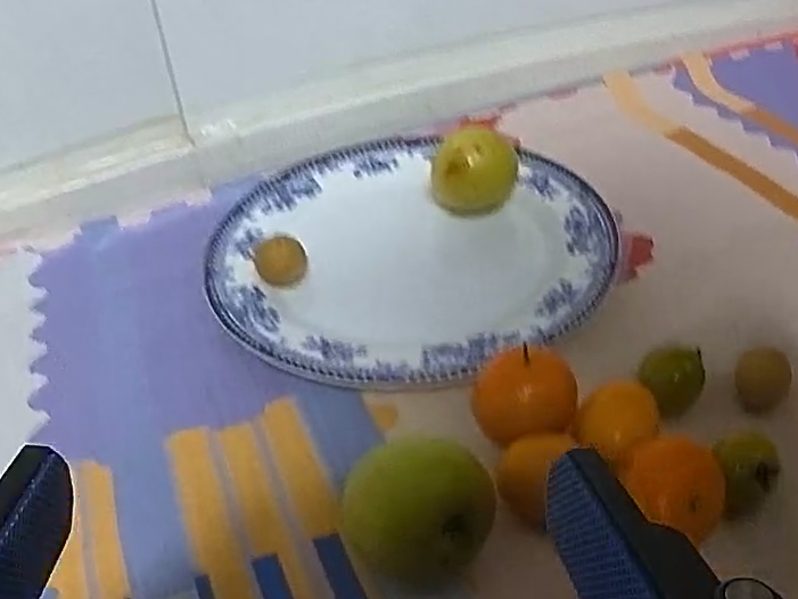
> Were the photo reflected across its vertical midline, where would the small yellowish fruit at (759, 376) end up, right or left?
left
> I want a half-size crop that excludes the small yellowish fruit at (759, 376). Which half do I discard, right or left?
right
